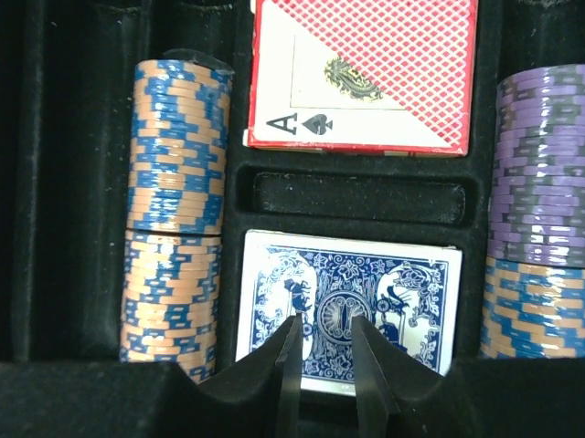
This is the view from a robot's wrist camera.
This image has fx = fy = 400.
**Question:** Relative to the camera, is point (568, 117) nearer than point (473, 122)?
[a] No
[b] Yes
**Answer:** [b] Yes

**Question:** Distance from camera: which is greater, point (180, 225) or point (227, 393)?
[a] point (180, 225)
[b] point (227, 393)
**Answer:** [a] point (180, 225)

**Question:** Does point (505, 190) lie beyond 0.3 m of the camera?
[a] No
[b] Yes
**Answer:** [a] No

**Question:** Estimate how far point (227, 393) lies from point (232, 97) in the physical scene.
[a] 0.134 m
[b] 0.249 m
**Answer:** [a] 0.134 m

**Question:** Is point (232, 97) at a shallower depth than point (504, 323)?
[a] No
[b] Yes
**Answer:** [a] No

